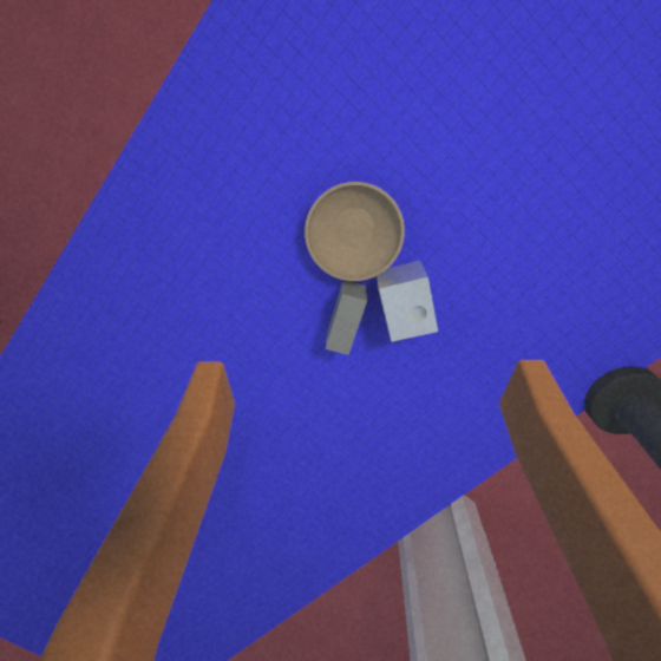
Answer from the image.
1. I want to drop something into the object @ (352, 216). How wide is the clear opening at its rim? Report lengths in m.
0.096 meters
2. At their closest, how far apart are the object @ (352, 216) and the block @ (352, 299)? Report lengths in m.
0.009 meters
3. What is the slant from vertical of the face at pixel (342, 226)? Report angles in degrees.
90 degrees
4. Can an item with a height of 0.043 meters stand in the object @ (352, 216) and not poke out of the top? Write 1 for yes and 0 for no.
0
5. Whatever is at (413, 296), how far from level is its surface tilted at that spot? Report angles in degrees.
0 degrees
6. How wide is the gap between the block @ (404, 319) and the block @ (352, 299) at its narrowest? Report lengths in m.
0.015 meters
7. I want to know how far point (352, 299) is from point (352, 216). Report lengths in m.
0.089 meters
